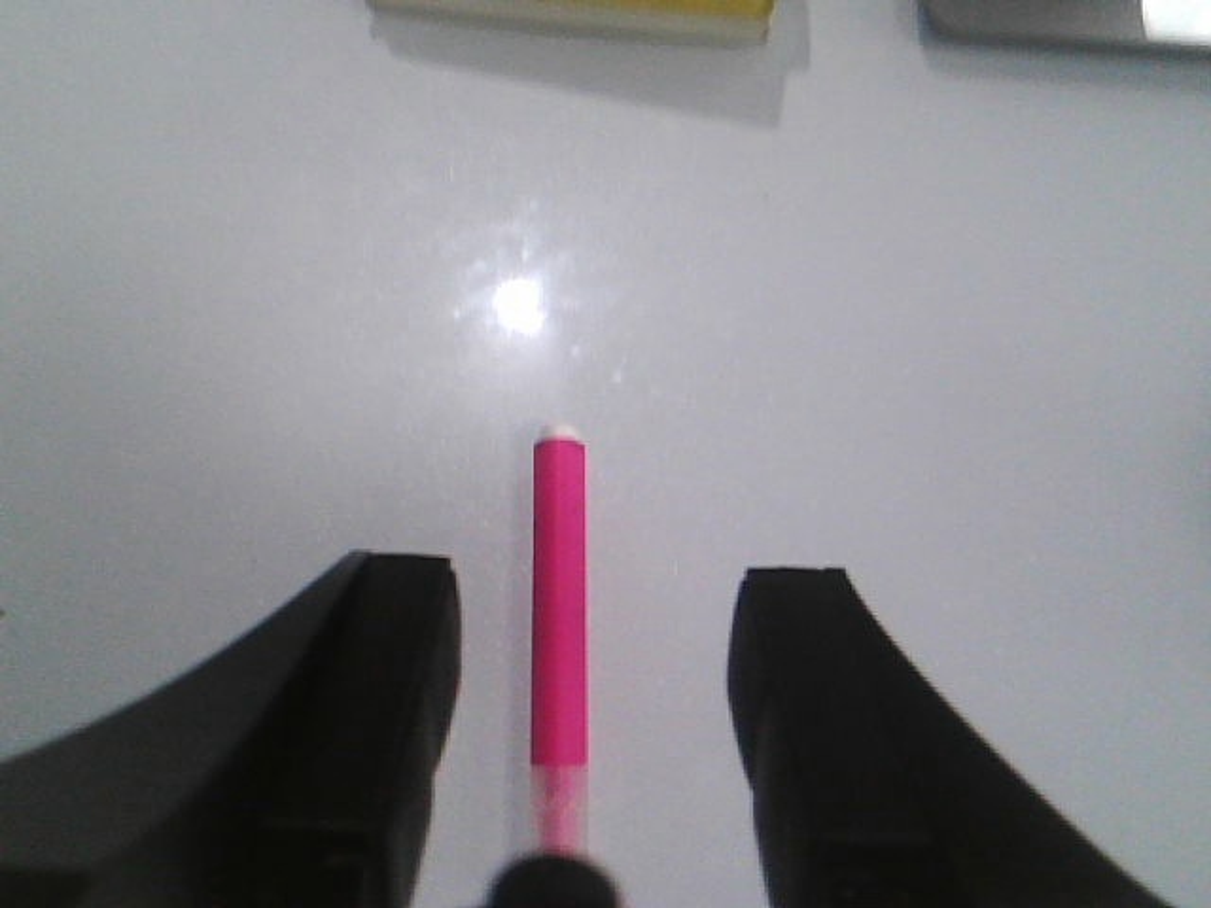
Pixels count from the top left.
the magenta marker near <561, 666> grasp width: 0.015 metres
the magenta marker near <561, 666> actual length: 0.117 metres
